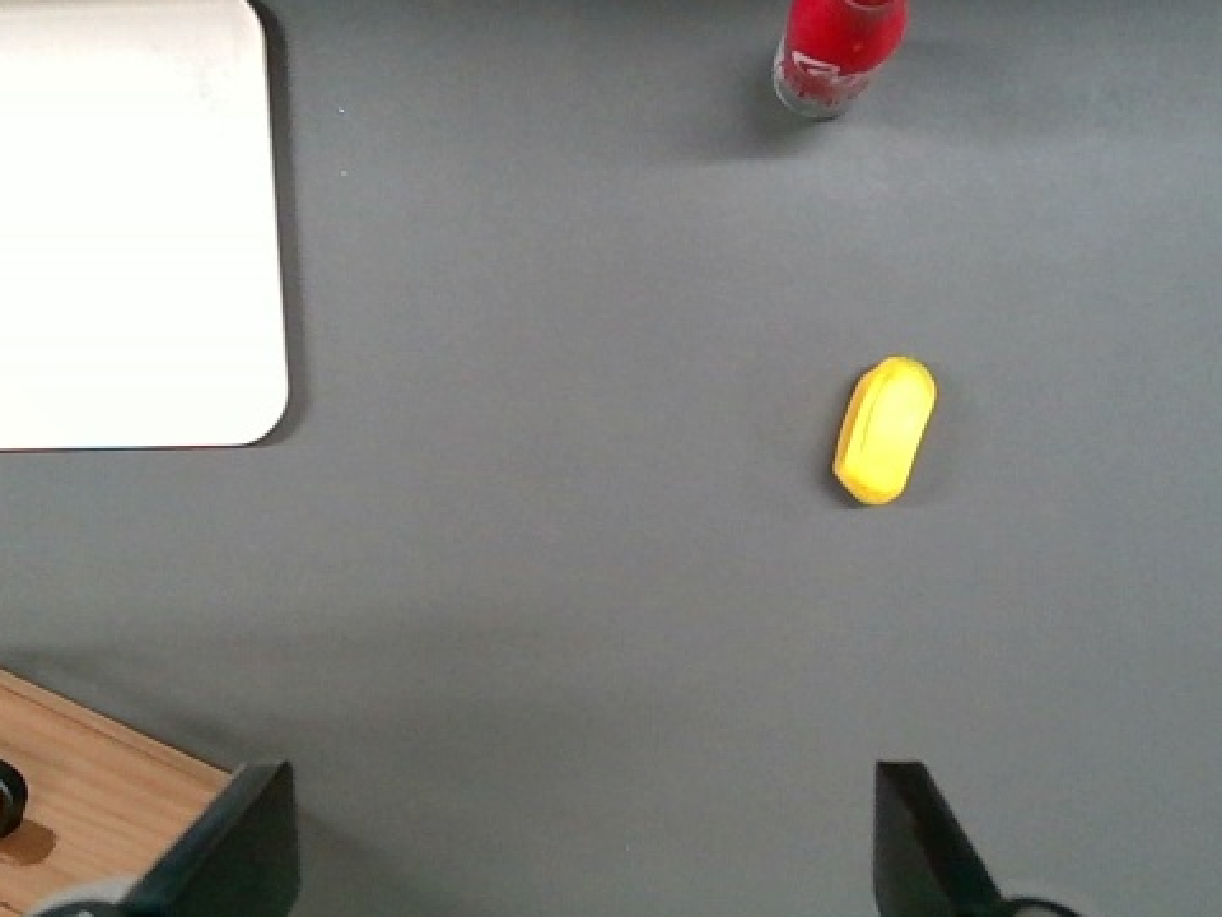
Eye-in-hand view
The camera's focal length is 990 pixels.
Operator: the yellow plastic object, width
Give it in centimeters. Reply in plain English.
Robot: Looks like 4.1 cm.
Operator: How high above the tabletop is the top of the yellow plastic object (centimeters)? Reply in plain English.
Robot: Its top is 3.9 cm up.
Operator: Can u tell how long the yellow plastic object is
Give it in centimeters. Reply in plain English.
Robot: Estimated 8.3 cm.
